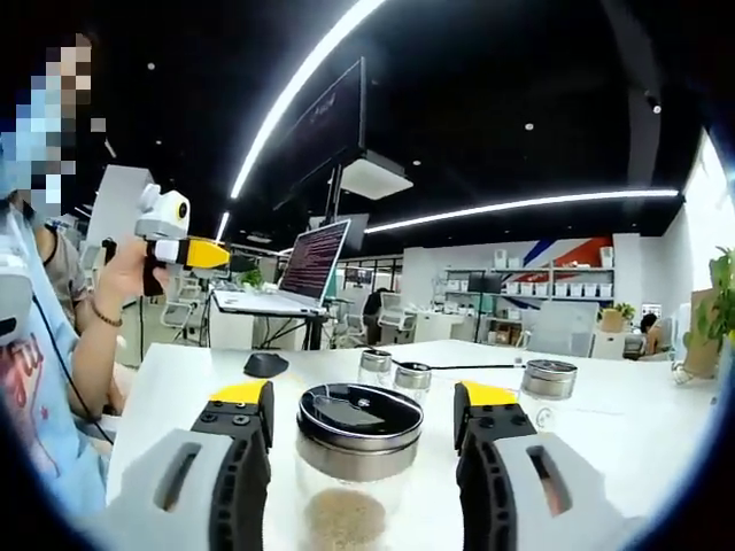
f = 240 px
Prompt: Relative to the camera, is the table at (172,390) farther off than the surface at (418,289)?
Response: No

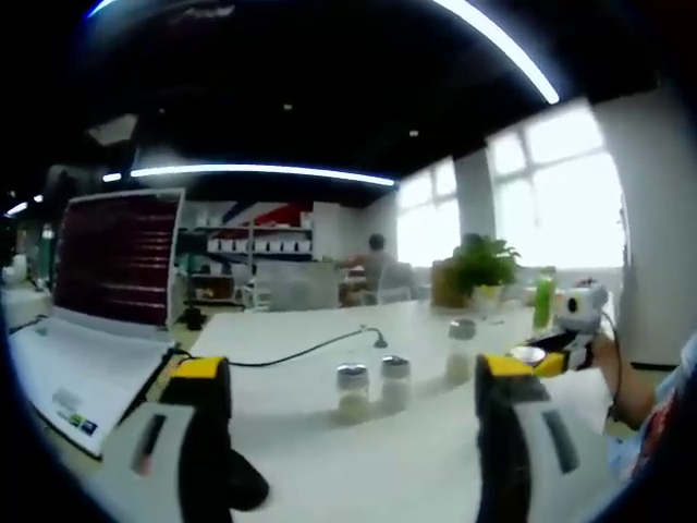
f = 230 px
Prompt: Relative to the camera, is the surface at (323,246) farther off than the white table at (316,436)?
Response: Yes

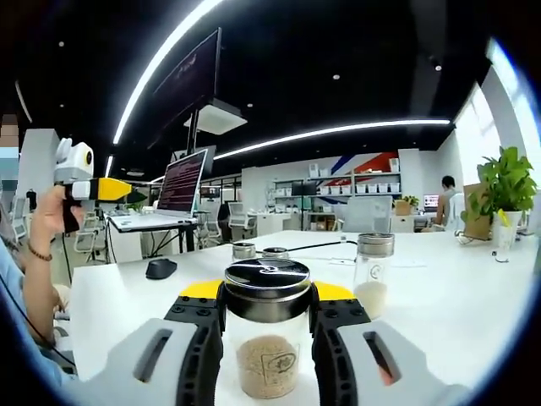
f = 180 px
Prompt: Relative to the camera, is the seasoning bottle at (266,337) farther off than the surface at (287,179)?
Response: No

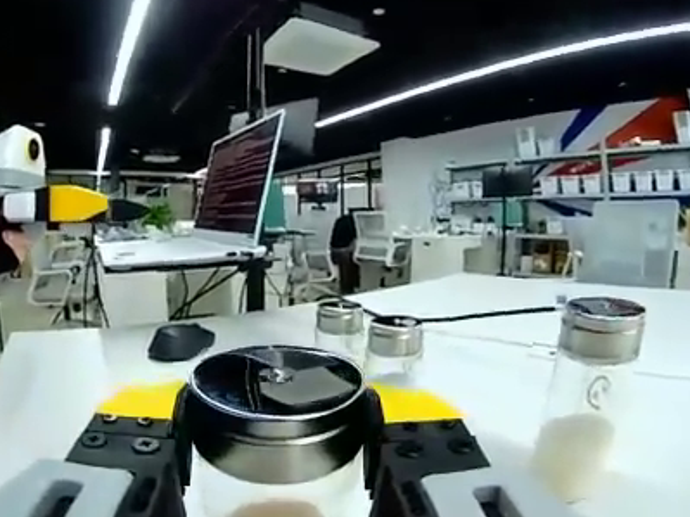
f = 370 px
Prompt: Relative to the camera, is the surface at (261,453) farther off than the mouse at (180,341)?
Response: No

